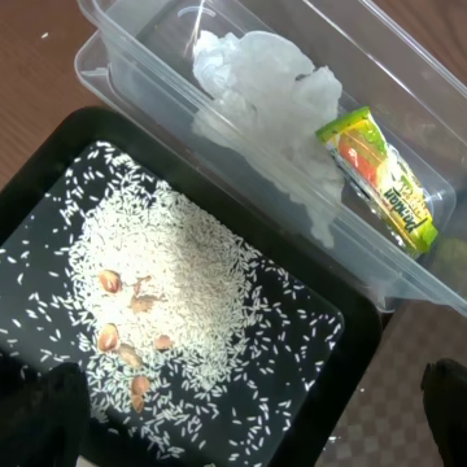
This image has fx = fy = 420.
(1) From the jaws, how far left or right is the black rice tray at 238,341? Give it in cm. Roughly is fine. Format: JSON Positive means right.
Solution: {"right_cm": -1}
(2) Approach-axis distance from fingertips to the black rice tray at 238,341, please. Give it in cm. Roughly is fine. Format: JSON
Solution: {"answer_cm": 18}
